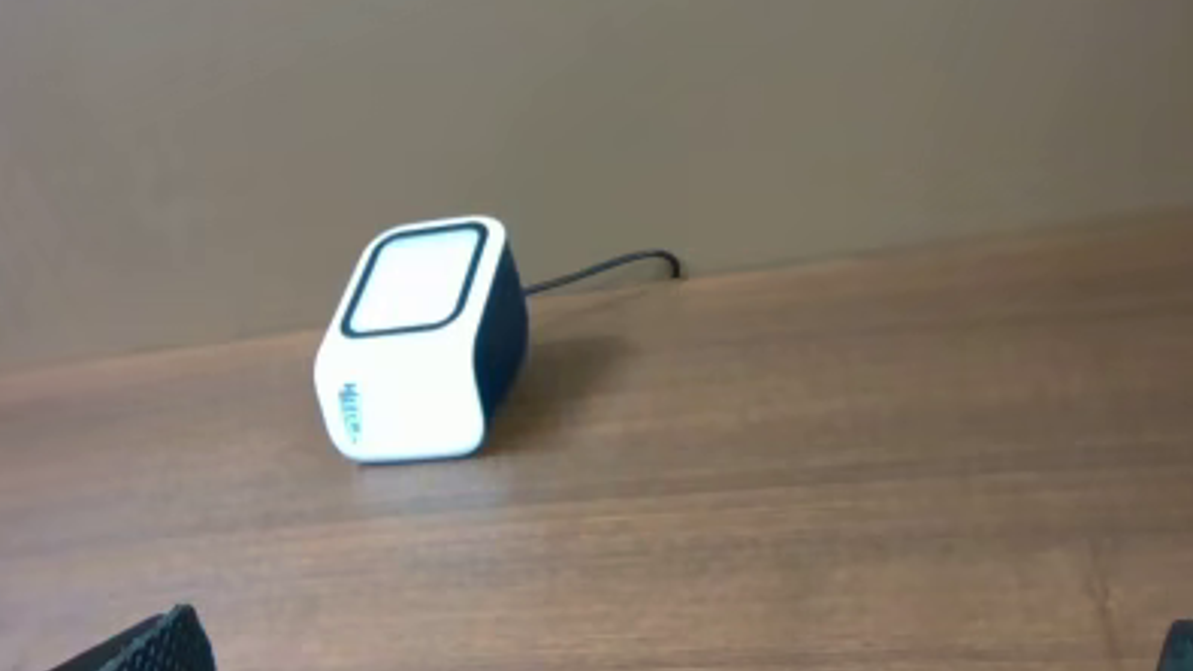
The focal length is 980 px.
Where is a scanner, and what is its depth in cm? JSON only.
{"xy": [418, 340], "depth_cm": 49.3}
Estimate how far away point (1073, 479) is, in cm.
39.4
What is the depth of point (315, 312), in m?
0.698
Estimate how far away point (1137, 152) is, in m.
0.579
